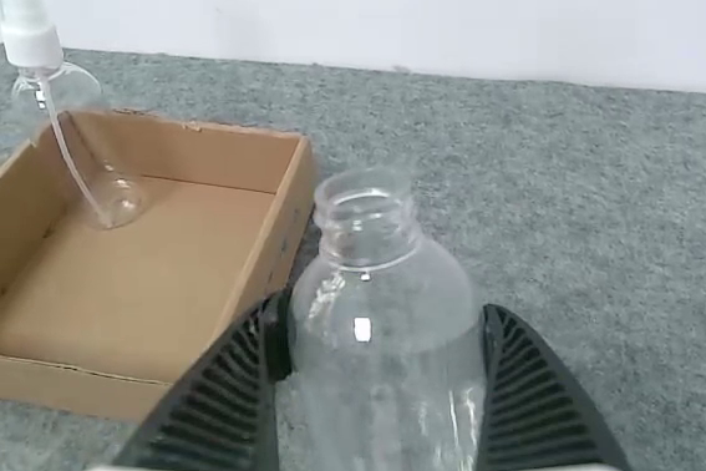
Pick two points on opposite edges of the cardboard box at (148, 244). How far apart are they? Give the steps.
Physical size ≈ 16.6 cm
Edges: (127, 417), (164, 119)
Size in pixels = sqrt((164 - 127)^2 + (417 - 119)^2) = 300 px
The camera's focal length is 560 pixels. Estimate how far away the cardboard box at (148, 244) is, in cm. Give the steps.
Distance from the camera = focal length * physical size / size in pixels = 560 * 16.6 / 300 = 31.0 cm
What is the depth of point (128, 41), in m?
0.50
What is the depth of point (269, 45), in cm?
49.3
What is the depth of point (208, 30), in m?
0.49
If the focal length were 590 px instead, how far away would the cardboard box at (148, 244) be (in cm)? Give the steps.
Distance from the camera = focal length * physical size / size in pixels = 590 * 16.6 / 300 = 32.6 cm
